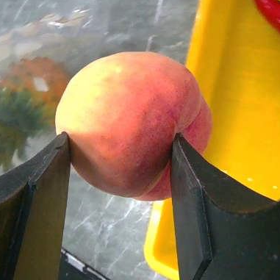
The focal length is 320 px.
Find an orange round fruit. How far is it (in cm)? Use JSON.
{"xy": [131, 118], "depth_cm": 12.8}
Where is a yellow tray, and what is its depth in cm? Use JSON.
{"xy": [260, 140], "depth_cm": 33.1}
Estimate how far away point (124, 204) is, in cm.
40.7
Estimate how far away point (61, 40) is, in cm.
39.3
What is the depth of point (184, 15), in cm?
39.2
